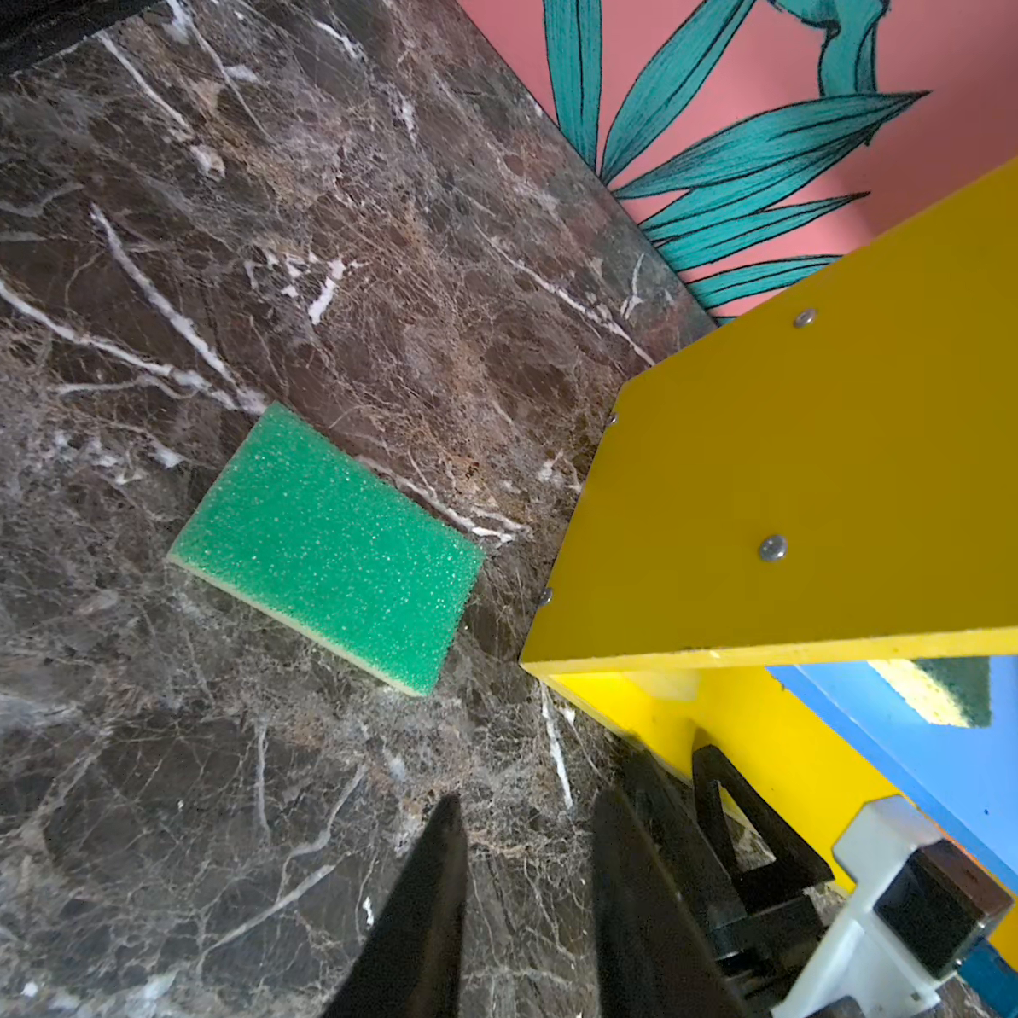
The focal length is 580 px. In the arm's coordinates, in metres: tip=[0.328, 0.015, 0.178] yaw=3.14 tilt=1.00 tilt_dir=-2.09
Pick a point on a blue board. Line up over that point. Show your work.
Blue board: at (982, 796)
Spot straight below the gripper: (253, 771)
Offset right in the picture ≈ 0.269 m
Offset up in the picture ≈ -0.016 m
Picture right, in the arm's axes = (cos(yaw), sin(yaw)) = (cos(3.14), sin(3.14)) = (-1.000, 0.002)
Picture up, in the arm's axes = (-sin(yaw), cos(yaw)) = (-0.002, -1.000)
Move = offset right * picture right + offset up * picture up = 0.269 * (-1.000, 0.002) + (-0.016) * (-0.002, -1.000) = (-0.269, 0.017) m
New position = tip + move = (0.328, 0.015) + (-0.269, 0.017) = (0.059, 0.032) m
Distance to move = sqrt((-0.269)^2 + 0.017^2) = 0.270 m
Already lined up (within 0.02 m)? 0.270 >= 0.02, so no
